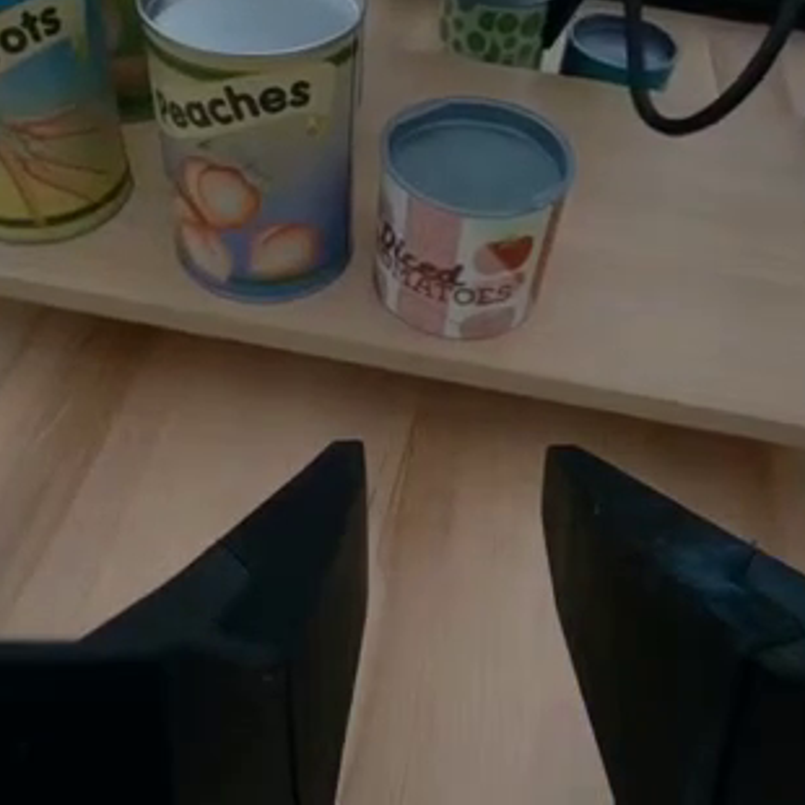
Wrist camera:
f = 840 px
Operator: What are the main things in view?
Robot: Toy food cans, wooden boards, a black cable and gripper fingers
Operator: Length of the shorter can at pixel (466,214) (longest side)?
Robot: Along its longest axis, the shorter can at pixel (466,214) measures 8.2 cm.
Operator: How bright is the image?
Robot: Rather dim
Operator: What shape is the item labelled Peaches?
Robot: It is a cylinder.
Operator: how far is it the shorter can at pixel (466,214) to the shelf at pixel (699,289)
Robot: Measured point to point, the shorter can at pixel (466,214) and the shelf at pixel (699,289) are 12.3 cm apart.
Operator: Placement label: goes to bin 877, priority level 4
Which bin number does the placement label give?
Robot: The label gives bin 877.
